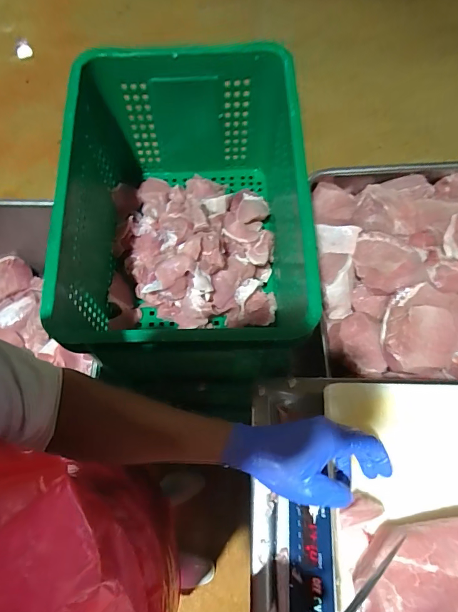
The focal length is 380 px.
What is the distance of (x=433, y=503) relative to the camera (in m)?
0.395

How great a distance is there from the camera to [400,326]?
0.763 metres

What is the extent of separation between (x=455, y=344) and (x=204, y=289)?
1.646ft

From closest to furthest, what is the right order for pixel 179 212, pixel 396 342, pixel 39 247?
pixel 396 342
pixel 179 212
pixel 39 247

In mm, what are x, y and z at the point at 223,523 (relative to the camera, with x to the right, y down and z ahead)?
(-22, 739, 1189)

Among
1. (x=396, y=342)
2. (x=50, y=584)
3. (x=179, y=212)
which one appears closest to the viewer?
(x=50, y=584)

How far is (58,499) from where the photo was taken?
0.175 m

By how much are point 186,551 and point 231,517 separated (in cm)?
18.5

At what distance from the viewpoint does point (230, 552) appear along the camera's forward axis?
3.906 feet

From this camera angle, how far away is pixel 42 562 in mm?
159

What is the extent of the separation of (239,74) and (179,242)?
305mm

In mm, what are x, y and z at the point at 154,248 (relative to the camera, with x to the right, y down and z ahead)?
(-148, -104, 769)

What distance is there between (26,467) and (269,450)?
8.91 inches

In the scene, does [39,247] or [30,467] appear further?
[39,247]

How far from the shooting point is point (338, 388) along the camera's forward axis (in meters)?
0.454

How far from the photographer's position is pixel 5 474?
159 millimetres

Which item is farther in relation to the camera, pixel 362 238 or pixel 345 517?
pixel 362 238

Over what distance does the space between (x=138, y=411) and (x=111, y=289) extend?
42.0 cm

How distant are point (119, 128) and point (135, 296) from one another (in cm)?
33.1

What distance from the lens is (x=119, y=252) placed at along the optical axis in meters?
0.786

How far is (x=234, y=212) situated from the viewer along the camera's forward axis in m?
0.815

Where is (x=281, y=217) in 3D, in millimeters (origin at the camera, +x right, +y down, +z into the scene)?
(112, -186, 886)

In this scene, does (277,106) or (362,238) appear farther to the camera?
(362,238)
